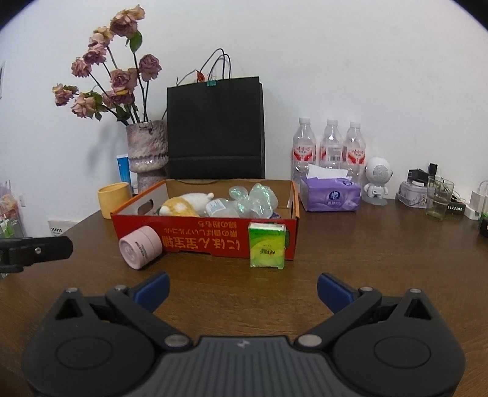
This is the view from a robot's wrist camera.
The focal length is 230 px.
If the photo were cut vertically halfway between the green tissue pack and the plush toy, would the plush toy be on the left or right piece?
(A) right
(B) left
Answer: (B) left
Suppose a hand passes sideways just in front of the lens, blocking the green tissue pack later than the plush toy. From which side, right or left, did it enter?
(A) left
(B) right
Answer: (A) left
